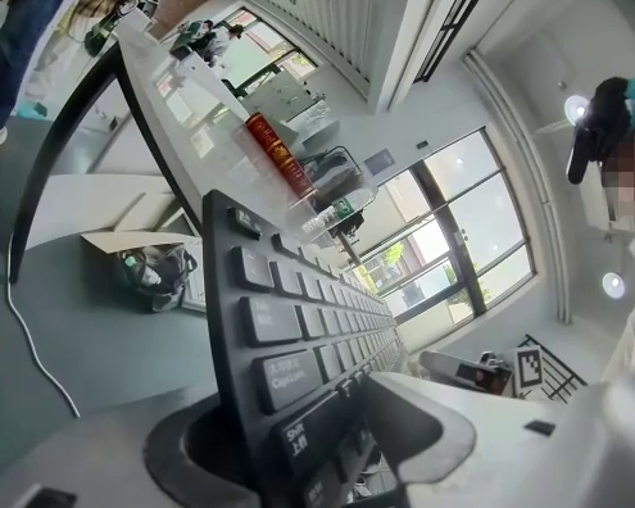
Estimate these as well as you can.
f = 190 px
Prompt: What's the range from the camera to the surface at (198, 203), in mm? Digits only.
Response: 95

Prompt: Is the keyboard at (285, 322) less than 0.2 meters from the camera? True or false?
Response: true

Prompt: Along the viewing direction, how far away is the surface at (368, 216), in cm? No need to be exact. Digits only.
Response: 343

